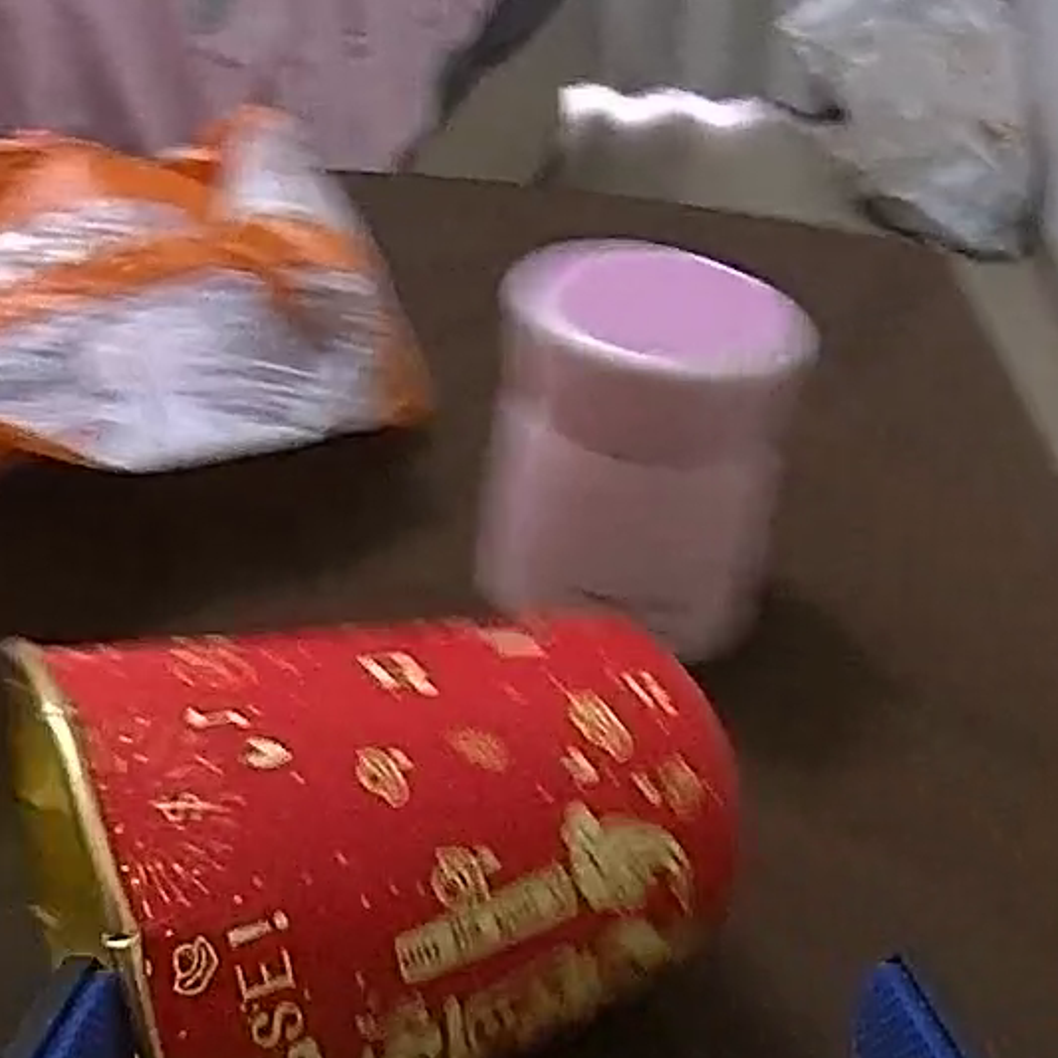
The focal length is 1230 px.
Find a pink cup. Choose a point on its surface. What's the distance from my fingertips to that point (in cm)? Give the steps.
Where the fingertips would meet: pixel (499, 1002), depth ≈ 12.9 cm
Pink cup: pixel (648, 382), depth ≈ 19.7 cm
Ahead = object depth - fingertip depth = 19.7 - 12.9 = 6.8 cm
Right of the fingertips ≈ 2.5 cm
Down from the fingertips ≈ -8.3 cm
Distance = √(ahead² + right² + down²) = √(6.8² + 2.5² + (-8.3)²) = 11.0 cm
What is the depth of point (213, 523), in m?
0.260
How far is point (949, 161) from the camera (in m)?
1.507
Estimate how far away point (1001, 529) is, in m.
0.281
